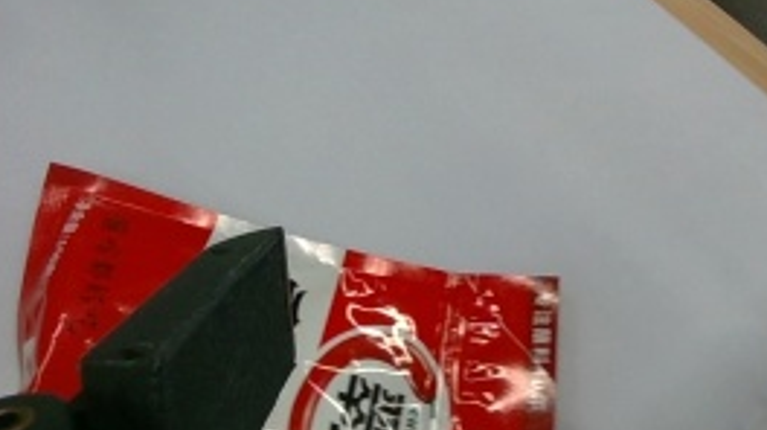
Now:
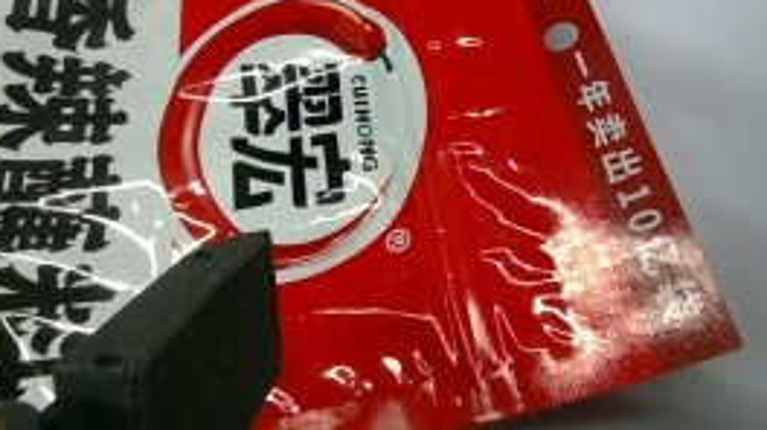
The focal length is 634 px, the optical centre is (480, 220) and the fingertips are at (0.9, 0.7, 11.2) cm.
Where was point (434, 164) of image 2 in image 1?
out of view
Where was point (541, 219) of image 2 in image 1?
out of view
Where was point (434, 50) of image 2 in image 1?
[461, 417]
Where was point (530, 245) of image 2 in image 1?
out of view
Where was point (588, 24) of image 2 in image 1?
out of view
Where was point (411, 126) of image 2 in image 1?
out of view
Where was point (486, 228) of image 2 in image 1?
out of view
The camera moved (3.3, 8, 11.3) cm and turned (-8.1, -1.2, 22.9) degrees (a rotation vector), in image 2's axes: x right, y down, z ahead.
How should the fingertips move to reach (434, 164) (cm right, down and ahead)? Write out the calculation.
Match in image 1: out of view, so can't triangulate
Depth ≈ 13.6 cm
Right of the camera = (x − centre x) × depth / focal length = (434 − 480) × 13.6 / 634 = -1.0 cm
Down from the camera = (y − centre y) × depth / focal length = (164 − 220) × 13.6 / 634 = -1.2 cm
Offset = (right, down, depth) − fingertips = (-1.0, -1.2, 13.6) − (0.9, 0.7, 11.2) = (-1.9, -1.9, 2.4) cm
Would closing now pinch that exact spot? no
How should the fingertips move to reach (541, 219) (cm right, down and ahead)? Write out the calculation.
Match in image 1: out of view, so can't triangulate
Depth ≈ 12.5 cm
Right of the camera = (x − centre x) × depth / focal length = (541 − 480) × 12.5 / 634 = 1.2 cm
Down from the camera = (y − centre y) × depth / focal length = (219 − 220) × 12.5 / 634 = 0.0 cm
Offset = (right, down, depth) − fingertips = (1.2, 0.0, 12.5) − (0.9, 0.7, 11.2) = (0.3, -0.7, 1.3) cm
Would closing now pinch that exact spot? maybe
